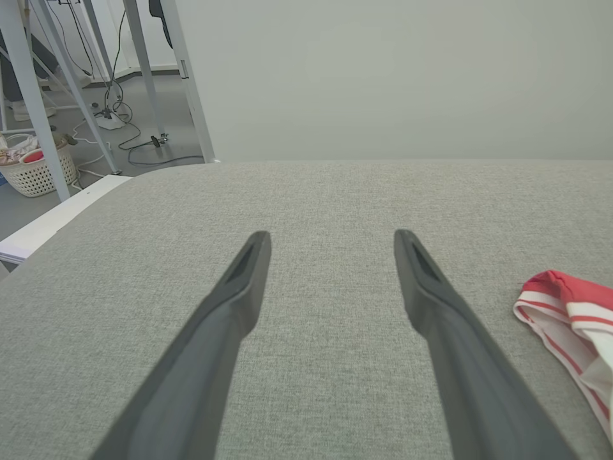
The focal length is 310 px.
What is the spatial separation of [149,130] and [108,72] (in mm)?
1176

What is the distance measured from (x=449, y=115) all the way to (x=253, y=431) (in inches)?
23.78

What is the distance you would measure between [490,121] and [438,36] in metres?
0.188

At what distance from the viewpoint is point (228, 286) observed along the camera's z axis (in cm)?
8.2

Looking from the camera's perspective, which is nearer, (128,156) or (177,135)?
(128,156)

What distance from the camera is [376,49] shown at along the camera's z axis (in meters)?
0.531

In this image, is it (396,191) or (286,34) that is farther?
(286,34)

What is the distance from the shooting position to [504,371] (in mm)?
60

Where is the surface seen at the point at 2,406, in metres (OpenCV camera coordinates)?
(-0.190, 0.111, 0.193)

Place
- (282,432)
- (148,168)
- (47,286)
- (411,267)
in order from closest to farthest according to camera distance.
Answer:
1. (411,267)
2. (282,432)
3. (47,286)
4. (148,168)

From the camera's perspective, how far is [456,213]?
0.295m

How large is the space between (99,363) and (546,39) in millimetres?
720

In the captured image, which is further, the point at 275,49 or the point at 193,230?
the point at 275,49

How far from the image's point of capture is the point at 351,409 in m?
0.173

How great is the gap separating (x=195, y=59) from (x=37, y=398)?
1.975 ft

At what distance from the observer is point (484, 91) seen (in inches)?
21.26

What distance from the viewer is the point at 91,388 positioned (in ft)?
0.653

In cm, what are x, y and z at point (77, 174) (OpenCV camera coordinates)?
(-97.9, -24.0, 134.3)

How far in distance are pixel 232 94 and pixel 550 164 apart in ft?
1.858

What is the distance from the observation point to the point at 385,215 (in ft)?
0.987

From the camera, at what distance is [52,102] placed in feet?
7.043

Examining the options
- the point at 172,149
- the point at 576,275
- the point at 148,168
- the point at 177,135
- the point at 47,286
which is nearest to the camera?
the point at 576,275

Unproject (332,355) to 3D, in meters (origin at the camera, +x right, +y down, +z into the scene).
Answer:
(0.017, 0.079, 0.198)
